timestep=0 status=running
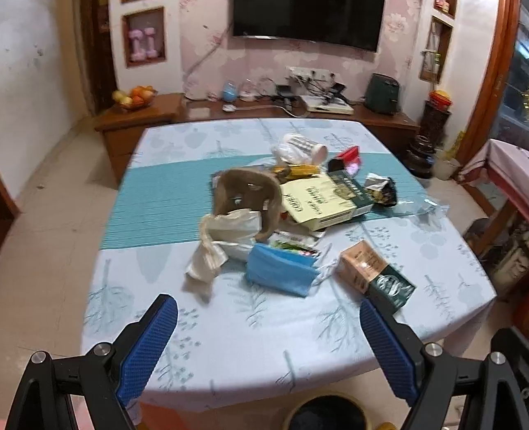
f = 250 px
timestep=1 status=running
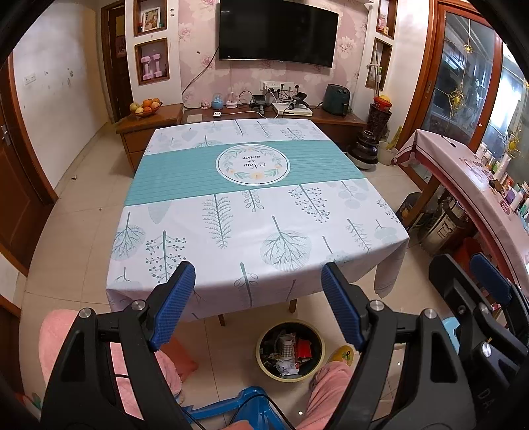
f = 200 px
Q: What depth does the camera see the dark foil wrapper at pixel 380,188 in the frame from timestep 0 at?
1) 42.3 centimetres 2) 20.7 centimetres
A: 1)
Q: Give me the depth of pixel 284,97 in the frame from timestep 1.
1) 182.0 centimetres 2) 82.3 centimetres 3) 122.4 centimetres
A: 1)
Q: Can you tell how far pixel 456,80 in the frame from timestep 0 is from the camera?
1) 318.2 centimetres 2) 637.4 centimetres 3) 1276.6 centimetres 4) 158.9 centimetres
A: 4)
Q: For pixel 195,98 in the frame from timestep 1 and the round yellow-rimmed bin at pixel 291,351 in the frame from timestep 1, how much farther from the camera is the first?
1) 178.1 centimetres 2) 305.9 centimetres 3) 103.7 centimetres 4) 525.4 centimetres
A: 3)
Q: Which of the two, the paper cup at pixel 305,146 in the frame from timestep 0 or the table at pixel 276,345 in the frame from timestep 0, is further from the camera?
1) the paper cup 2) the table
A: 1)
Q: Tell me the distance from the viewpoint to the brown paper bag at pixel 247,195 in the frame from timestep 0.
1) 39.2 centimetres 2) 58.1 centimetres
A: 1)
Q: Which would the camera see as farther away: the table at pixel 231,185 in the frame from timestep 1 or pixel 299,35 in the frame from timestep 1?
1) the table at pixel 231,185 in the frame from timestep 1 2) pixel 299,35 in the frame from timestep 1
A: 2)
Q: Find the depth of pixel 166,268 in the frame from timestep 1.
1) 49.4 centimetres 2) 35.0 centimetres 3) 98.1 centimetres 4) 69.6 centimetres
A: 2)
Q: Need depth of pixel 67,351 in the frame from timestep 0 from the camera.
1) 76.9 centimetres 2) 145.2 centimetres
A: 1)
